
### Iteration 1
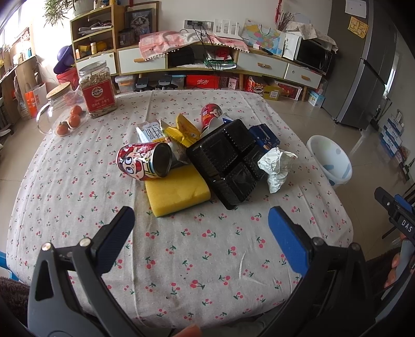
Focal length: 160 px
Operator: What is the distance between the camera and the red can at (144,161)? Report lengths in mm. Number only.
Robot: 207
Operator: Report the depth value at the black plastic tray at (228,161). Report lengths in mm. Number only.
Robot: 220
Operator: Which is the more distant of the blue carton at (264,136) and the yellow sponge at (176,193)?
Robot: blue carton

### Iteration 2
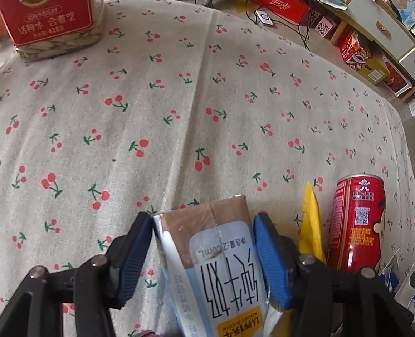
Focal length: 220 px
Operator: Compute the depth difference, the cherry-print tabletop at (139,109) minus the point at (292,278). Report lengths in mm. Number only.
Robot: 83
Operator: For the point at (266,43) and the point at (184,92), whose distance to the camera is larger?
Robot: point at (266,43)

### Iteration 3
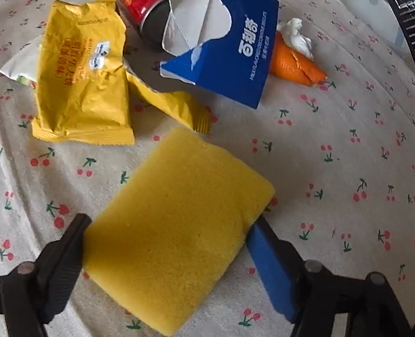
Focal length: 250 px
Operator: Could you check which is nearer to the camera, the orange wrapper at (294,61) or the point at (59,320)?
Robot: point at (59,320)

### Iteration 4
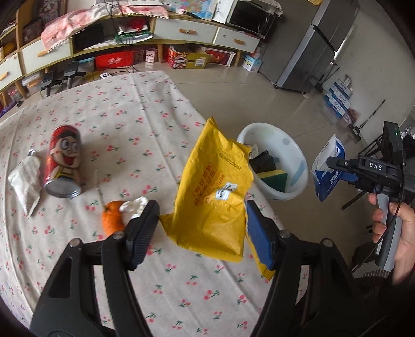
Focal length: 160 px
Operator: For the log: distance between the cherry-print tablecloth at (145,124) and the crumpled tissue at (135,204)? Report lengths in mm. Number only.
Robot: 139
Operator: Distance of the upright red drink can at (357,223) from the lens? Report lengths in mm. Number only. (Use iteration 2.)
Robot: 136
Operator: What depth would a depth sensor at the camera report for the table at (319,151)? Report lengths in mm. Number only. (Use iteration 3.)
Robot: 159
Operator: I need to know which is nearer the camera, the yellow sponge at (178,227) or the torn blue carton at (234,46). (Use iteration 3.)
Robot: yellow sponge
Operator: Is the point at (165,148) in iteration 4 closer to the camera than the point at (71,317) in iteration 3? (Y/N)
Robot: N.
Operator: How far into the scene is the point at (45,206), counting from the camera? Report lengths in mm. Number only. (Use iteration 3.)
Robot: 122
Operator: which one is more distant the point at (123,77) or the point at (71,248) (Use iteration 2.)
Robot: point at (123,77)
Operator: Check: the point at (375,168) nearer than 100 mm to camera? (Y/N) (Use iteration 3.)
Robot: N.
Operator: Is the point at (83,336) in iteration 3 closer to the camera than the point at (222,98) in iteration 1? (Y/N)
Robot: Y.
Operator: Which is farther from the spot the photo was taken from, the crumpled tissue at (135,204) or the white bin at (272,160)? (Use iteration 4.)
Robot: white bin
